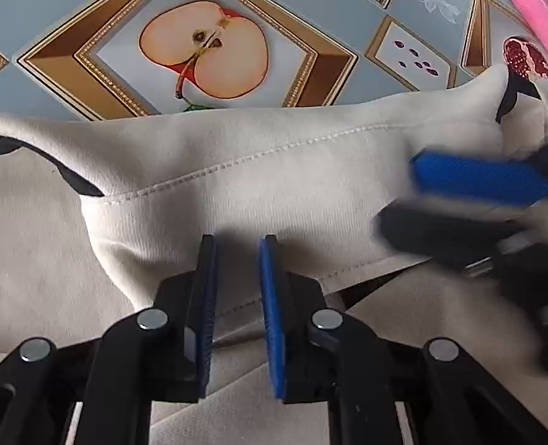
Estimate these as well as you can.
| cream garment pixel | x=0, y=269 |
